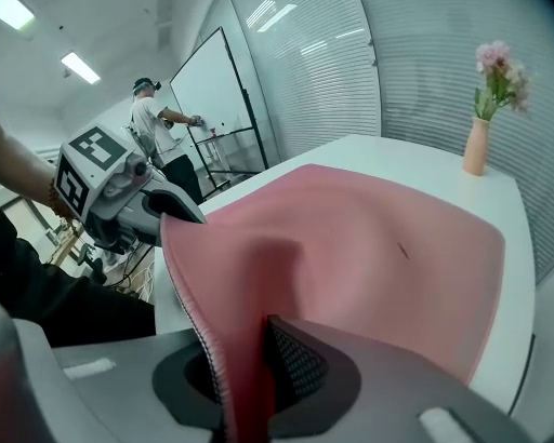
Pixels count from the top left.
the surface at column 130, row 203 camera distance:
14.5 cm.
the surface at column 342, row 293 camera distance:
13.7 cm.
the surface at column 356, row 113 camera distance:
84.8 cm.
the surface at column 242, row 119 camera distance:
133.5 cm.
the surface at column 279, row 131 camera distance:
152.7 cm.
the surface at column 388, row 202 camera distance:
21.9 cm.
